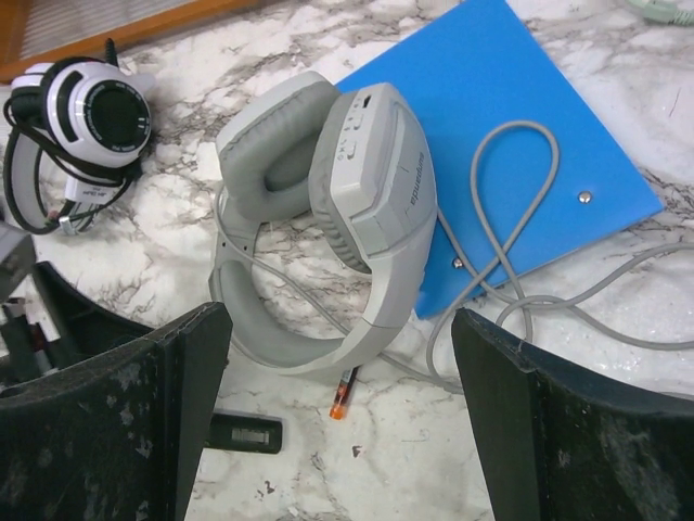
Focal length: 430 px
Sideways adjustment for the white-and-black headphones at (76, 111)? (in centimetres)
left: 23.9

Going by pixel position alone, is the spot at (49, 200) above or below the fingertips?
above

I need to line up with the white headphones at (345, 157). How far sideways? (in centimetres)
right: 0.4

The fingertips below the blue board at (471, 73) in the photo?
yes

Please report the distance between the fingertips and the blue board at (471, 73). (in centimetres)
26.5

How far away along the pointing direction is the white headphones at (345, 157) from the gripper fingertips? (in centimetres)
11.4

